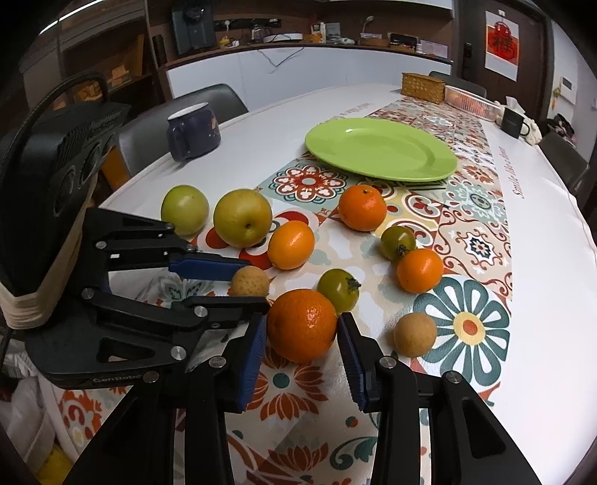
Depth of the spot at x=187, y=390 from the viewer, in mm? About 63 mm.
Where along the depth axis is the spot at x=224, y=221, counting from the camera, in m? Looks like 0.168 m.
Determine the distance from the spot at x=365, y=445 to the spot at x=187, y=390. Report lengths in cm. They're about 10.2 cm apart.
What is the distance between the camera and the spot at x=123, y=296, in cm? Estimated at 17.2 cm.
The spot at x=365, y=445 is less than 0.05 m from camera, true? No.
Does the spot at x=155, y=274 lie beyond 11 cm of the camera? Yes.
